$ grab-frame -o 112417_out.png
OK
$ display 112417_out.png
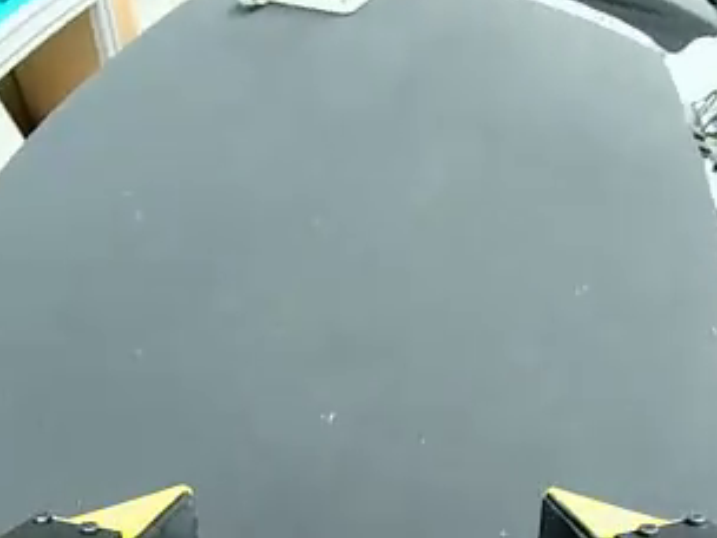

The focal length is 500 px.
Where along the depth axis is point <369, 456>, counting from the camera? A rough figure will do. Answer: 11 inches
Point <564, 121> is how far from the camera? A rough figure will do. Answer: 19 inches
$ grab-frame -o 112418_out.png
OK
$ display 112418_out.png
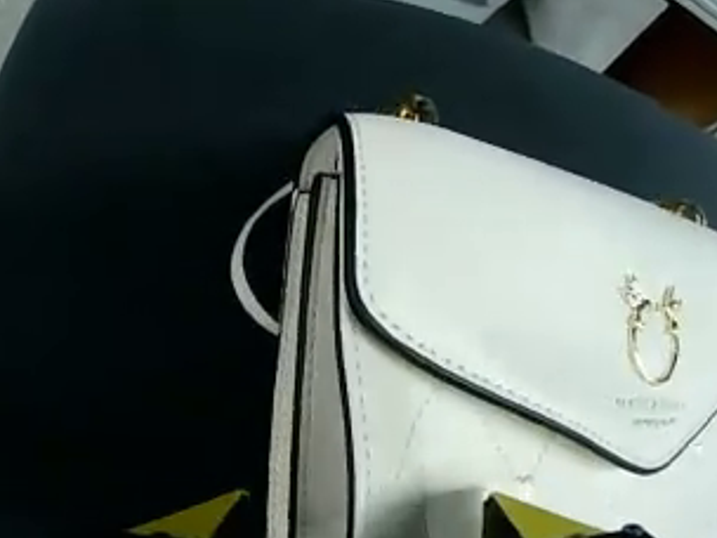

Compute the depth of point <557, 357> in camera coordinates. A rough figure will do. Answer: 5 inches
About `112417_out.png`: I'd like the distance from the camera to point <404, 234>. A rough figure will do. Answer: 14 inches
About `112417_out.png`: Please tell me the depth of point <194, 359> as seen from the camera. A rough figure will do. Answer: 12 inches
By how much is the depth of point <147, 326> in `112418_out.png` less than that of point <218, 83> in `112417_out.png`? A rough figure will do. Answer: 13 inches
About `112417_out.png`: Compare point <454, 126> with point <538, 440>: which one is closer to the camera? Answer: point <538, 440>
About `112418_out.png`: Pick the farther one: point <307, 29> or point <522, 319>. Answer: point <307, 29>
